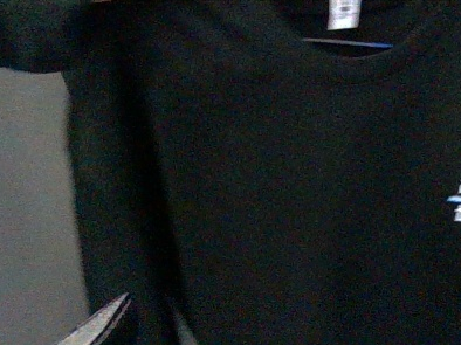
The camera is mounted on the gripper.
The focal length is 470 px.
What depth does the camera see the T-shirt @ 351,267 at? In millimetres, please.
Answer: roughly 372 mm
State the lateral offset of the T-shirt @ 351,267 with respect to the gripper tips. In millimetres, please.
Answer: right 47 mm
